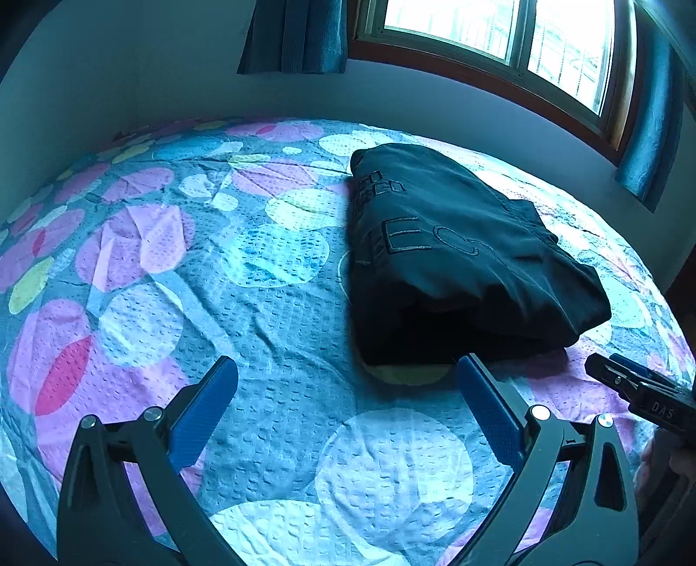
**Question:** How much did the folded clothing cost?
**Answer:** Can't tell from the photo.

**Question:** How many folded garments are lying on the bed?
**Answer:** One.

**Question:** If I'm looking through this camera, how far away is pixel column 404, row 428, in cm?
**Answer:** 13.8

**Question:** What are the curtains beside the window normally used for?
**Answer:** Blocking light and giving privacy.

**Question:** closest to cam between the circle-patterned bedspread seen at column 260, row 322 and the folded black garment seen at column 457, row 257?
**Answer:** folded black garment

**Question:** distance from camera to pixel column 470, row 424, in cm?
**Answer:** 14.1

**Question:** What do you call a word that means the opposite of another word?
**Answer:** A word that means the opposite of another is called an antonym.

